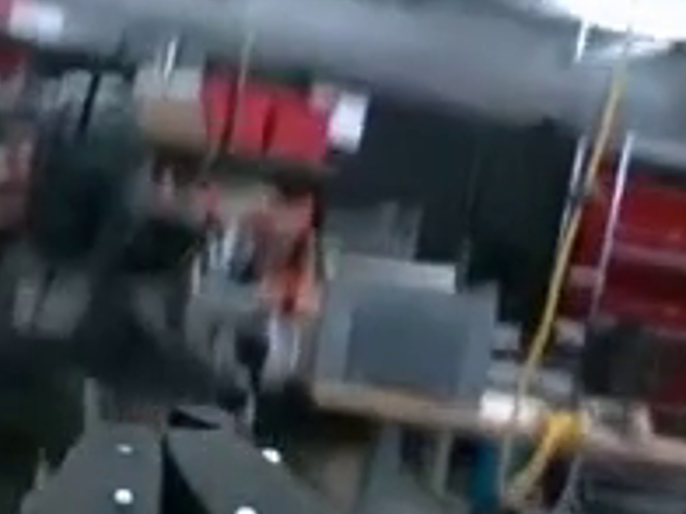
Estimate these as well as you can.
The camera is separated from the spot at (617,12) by 15.5 feet.
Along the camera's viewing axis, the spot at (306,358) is 7.7 feet out.
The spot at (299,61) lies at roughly 14.5 feet from the camera.
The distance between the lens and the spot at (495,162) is 13.8 feet.
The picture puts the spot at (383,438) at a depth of 8.4 feet.
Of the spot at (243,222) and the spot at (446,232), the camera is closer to the spot at (243,222).
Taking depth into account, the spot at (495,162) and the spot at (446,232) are 1.0 feet apart.
